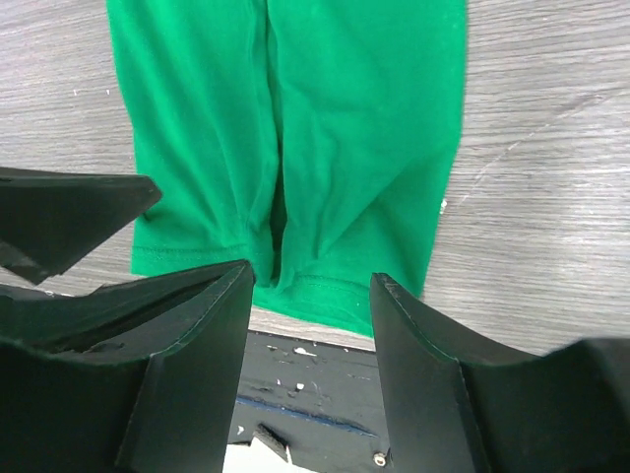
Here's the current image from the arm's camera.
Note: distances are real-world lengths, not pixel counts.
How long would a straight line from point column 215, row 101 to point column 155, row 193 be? ~0.070 m
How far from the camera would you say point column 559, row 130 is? ~0.184 m
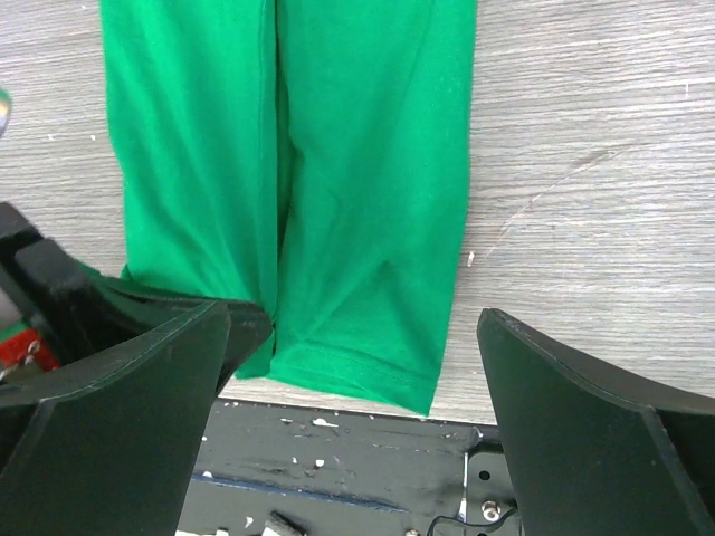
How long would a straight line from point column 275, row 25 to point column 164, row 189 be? ~0.112 m
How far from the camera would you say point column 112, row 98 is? ~0.256 m
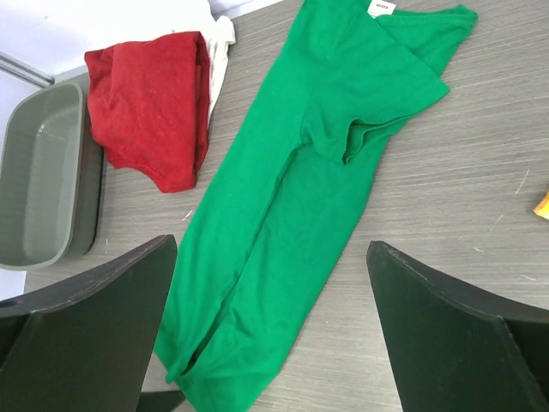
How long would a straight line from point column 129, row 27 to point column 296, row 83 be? ~0.358 m
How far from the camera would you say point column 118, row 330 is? ~0.096 m
